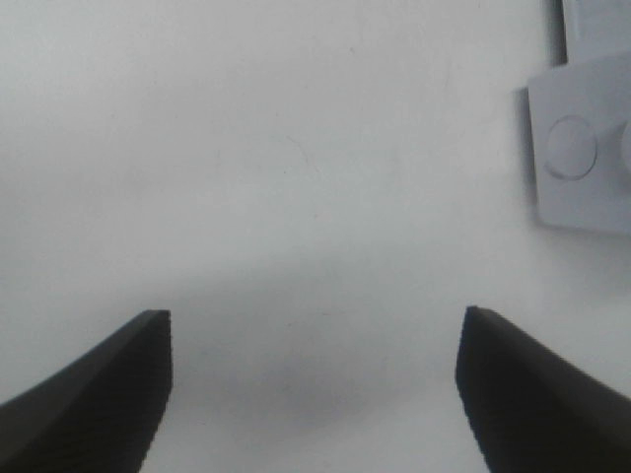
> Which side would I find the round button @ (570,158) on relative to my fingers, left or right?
Right
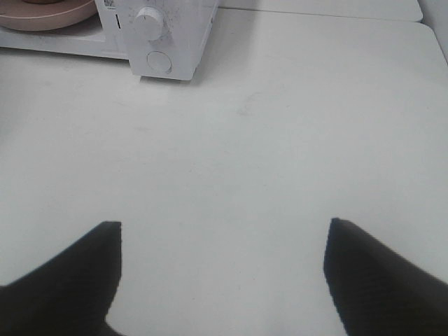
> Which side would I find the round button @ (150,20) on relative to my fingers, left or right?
Left
